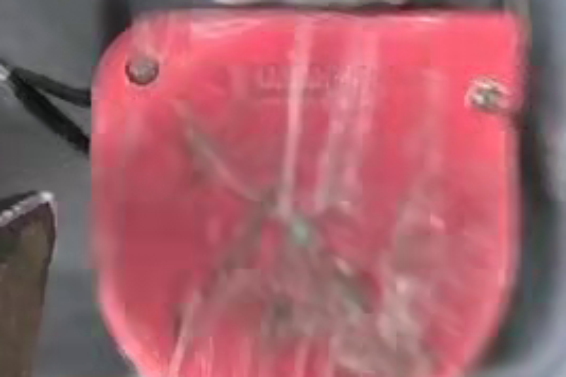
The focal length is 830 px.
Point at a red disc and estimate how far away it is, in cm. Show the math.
Location: (306, 183)
Opposite edges: (93, 220), (517, 224)
Apparent span = sqrt((517 - 93)^2 + (224 - 220)^2) = 424 px
True span ≈ 5.4 cm
Distance = focal length * true span / apparent span = 830 * 5.4 / 424 = 10.6 cm
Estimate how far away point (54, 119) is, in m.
0.12
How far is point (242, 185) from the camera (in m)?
0.10
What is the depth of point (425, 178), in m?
0.10
